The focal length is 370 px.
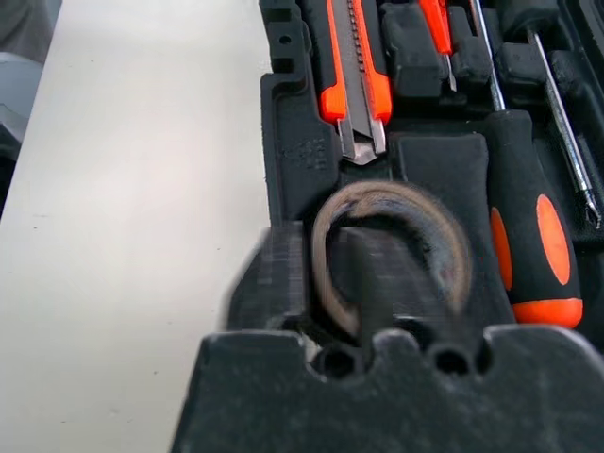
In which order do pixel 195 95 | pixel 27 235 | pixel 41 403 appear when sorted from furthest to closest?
pixel 195 95, pixel 27 235, pixel 41 403

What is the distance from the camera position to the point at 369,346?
0.211 feet

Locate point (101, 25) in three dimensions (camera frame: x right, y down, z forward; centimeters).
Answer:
(-9.6, -9.8, 18.2)

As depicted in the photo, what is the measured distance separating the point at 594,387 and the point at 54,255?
0.157 m

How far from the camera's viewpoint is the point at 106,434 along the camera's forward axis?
116 mm

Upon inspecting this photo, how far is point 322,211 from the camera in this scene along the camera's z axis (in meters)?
0.120

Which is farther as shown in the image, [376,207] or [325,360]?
[376,207]

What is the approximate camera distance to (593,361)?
0.058m

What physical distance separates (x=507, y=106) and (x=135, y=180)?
0.156m

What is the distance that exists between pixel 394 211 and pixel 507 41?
0.355 feet

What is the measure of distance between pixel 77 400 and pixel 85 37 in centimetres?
16.2

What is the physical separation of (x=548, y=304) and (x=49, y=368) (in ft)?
0.534

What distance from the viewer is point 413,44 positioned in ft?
0.505

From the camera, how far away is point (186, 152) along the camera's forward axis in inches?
6.17

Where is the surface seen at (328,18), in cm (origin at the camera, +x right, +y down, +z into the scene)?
(1.4, -8.7, 15.6)

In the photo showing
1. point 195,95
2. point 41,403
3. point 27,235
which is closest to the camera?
point 41,403

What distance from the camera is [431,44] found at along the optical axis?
0.505ft

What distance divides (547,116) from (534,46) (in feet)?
0.104

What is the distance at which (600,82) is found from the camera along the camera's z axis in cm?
15.1

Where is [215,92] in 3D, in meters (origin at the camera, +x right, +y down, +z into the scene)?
(-0.036, -0.060, 0.170)

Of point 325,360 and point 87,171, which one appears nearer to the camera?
point 325,360

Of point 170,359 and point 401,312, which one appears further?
point 170,359

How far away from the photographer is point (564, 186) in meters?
0.143
